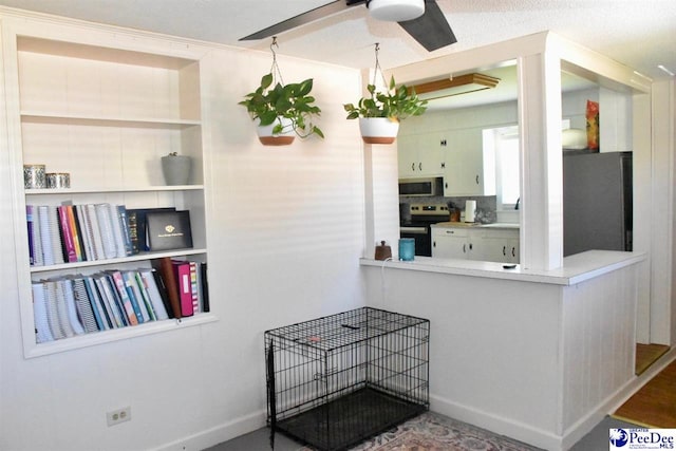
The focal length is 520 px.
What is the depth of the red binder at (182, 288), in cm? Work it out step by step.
Edges: (180, 260), (189, 316)
Actual size ≈ 30.5 cm
Size in pixels = √((189 − 180)² + (316 − 260)²) = 57 px
Depth = focal length × actual size ÷ size in pixels = 520 × 30.5 ÷ 57 = 278.2 cm
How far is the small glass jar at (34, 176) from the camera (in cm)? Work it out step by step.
Edges: (34, 164), (34, 189)
Actual size ≈ 11.3 cm
Size in pixels = 189 − 164 = 25 px
Depth = focal length × actual size ÷ size in pixels = 520 × 11.3 ÷ 25 = 235.0 cm
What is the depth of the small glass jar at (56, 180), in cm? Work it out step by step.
Edges: (45, 180), (70, 180)
Actual size ≈ 11.6 cm
Size in pixels = 70 − 45 = 25 px
Depth = focal length × actual size ÷ size in pixels = 520 × 11.6 ÷ 25 = 241.3 cm
